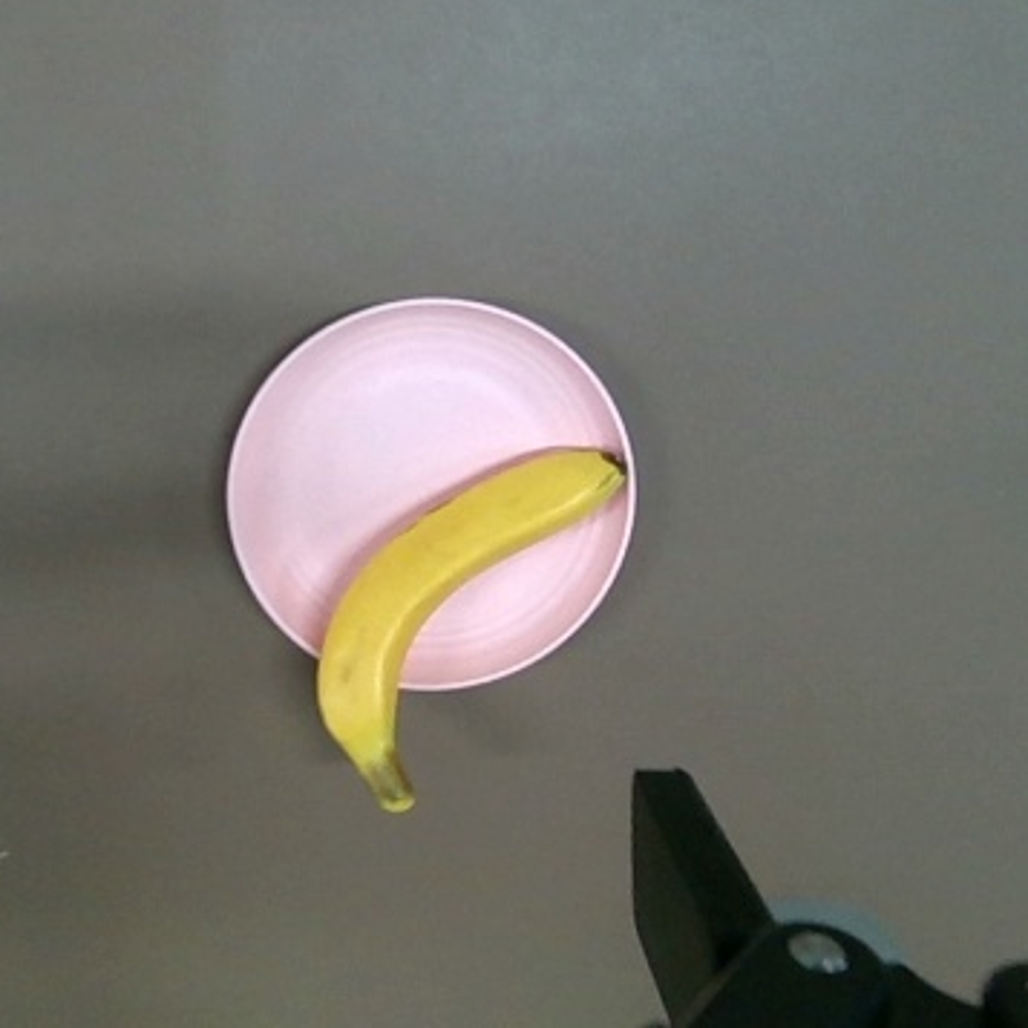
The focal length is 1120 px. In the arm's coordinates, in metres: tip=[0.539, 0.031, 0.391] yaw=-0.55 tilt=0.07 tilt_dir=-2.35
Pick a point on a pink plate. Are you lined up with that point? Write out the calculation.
Pink plate: at (407, 398)
Going straight down, the gripper lands at: (360, 368)
Error right in the picture: about 0.022 m
Error up in the picture: about -0.016 m
Picture right, in the arm's axes = (cos(yaw), sin(yaw)) = (cos(-0.55), sin(-0.55)) = (0.853, -0.523)
Picture up, in the arm's axes = (-sin(yaw), cos(yaw)) = (0.523, 0.853)
Move = error right * picture right + error up * picture up = 0.022 * (0.853, -0.523) + (-0.016) * (0.523, 0.853) = (0.010, -0.025) m
Target = tip + move = (0.539, 0.031) + (0.010, -0.025) = (0.549, 0.006) m
Distance to move = sqrt(0.010^2 + (-0.025)^2) = 0.027 m
Lined up (within 0.02 m)? 0.027 >= 0.02, so no
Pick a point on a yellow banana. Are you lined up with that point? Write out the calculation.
Yellow banana: at (548, 490)
Going straight down, the gripper lands at: (360, 368)
Error right in the picture: about 0.089 m
Error up in the picture: about -0.057 m
Picture right, in the arm's axes = (cos(yaw), sin(yaw)) = (cos(-0.55), sin(-0.55)) = (0.853, -0.523)
Picture up, in the arm's axes = (-sin(yaw), cos(yaw)) = (0.523, 0.853)
Move = error right * picture right + error up * picture up = 0.089 * (0.853, -0.523) + (-0.057) * (0.523, 0.853) = (0.046, -0.095) m
Target = tip + move = (0.539, 0.031) + (0.046, -0.095) = (0.585, -0.064) m
Distance to move = sqrt(0.046^2 + (-0.095)^2) = 0.106 m
Lined up (within 0.02 m)? 0.106 >= 0.02, so no
